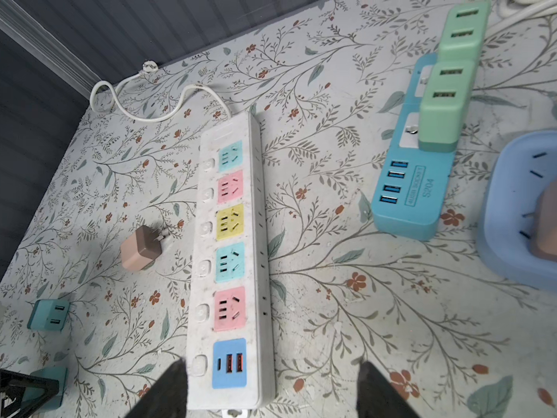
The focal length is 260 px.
**Suppose the robot wants the round blue socket block located at 509,250 to leave its view as fast as possible. Should it rotate the camera left or right?**
Left.

**Would the round blue socket block located at 509,250 survive a crop that discards the right half of the image?**
No.

**Would a small leftward shift of the gripper, as seen by the wrist camera, take it toward or away from the blue strip located at 417,188?**
Away from.

